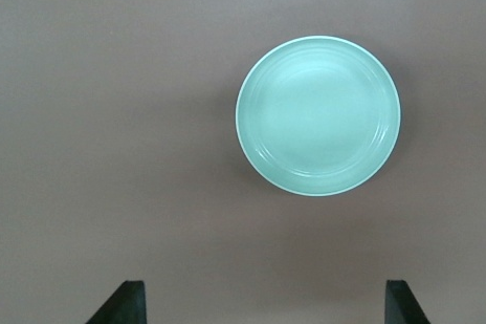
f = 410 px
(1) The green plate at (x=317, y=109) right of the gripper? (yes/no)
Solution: yes
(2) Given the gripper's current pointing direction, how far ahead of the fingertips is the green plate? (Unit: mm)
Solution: approximately 350 millimeters
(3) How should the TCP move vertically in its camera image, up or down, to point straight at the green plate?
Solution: up
